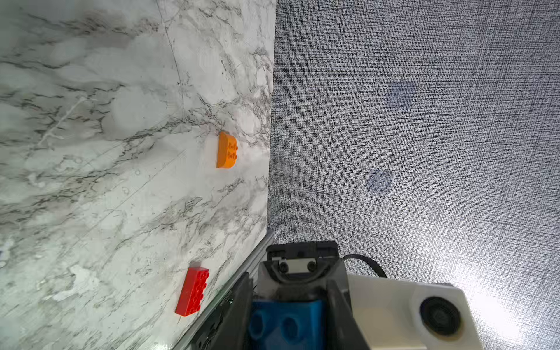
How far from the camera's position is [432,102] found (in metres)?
0.500

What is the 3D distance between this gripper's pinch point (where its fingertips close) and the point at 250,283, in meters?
0.018

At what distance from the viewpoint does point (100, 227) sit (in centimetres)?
19.0

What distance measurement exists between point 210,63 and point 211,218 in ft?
0.792

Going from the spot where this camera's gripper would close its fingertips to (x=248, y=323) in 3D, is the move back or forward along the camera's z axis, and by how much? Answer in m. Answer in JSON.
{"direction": "back", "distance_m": 0.017}

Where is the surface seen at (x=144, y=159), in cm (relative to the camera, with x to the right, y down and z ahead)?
(-16.2, -2.1, 22.3)

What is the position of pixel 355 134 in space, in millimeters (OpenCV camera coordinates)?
(202, -119, 567)

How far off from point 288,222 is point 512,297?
0.655 meters

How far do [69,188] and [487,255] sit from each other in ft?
2.794

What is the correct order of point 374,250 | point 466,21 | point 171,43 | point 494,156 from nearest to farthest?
point 171,43 < point 466,21 < point 494,156 < point 374,250

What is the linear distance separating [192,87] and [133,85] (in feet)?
0.269

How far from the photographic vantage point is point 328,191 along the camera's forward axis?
0.620 meters

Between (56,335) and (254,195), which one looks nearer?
(56,335)

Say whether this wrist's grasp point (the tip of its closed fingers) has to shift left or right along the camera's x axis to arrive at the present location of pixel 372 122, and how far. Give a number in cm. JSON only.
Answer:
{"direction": "right", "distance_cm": 24.0}

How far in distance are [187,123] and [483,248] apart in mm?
776

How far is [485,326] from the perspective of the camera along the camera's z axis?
1.877 feet

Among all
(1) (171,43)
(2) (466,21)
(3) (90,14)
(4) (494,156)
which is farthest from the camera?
(4) (494,156)

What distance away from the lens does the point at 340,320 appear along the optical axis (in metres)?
0.069

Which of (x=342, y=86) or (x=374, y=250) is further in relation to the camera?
(x=374, y=250)

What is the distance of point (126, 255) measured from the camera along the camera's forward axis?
218 millimetres

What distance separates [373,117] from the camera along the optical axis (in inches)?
21.48

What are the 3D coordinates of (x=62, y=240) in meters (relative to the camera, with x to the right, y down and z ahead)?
(-0.190, 0.049, 0.166)

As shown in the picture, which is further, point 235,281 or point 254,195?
point 254,195

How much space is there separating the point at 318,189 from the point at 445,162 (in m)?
0.345

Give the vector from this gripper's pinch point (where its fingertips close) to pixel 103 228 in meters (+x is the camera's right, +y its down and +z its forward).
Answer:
(-0.181, -0.004, 0.098)

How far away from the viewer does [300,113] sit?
23.49 inches

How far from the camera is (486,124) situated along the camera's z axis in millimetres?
478
